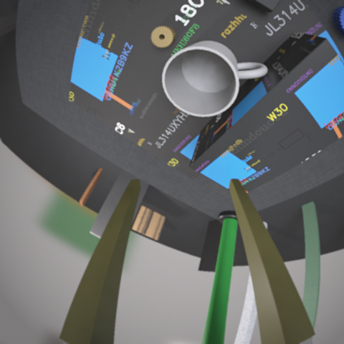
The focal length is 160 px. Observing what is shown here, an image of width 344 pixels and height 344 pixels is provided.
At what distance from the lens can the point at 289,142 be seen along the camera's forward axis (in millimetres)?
153

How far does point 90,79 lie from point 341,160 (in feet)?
1.86

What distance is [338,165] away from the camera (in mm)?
225

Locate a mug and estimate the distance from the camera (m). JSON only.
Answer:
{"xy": [206, 78], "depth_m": 0.216}

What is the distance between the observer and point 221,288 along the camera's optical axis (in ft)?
1.10

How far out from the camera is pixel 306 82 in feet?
0.32

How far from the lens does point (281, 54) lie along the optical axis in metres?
0.12

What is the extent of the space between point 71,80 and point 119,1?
0.698 feet

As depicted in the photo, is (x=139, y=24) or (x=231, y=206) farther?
(x=231, y=206)

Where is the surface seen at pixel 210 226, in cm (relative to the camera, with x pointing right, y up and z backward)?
(50.6, -73.1, -206.9)

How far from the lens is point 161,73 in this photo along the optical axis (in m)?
0.23

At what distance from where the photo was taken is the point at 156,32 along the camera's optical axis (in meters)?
0.17

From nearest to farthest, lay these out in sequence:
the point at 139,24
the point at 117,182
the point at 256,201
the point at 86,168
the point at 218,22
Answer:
the point at 218,22 → the point at 139,24 → the point at 256,201 → the point at 117,182 → the point at 86,168

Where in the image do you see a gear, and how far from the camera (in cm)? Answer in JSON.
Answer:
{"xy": [159, 37], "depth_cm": 17.7}

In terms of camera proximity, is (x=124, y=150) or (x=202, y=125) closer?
(x=202, y=125)

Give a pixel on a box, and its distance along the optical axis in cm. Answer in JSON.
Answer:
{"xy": [281, 115], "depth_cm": 13.4}

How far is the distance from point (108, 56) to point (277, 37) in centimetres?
27.3

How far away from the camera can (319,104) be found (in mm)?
104

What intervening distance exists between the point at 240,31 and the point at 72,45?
1.008 ft

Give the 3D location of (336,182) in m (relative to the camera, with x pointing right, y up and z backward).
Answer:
(1.434, -0.100, -0.903)
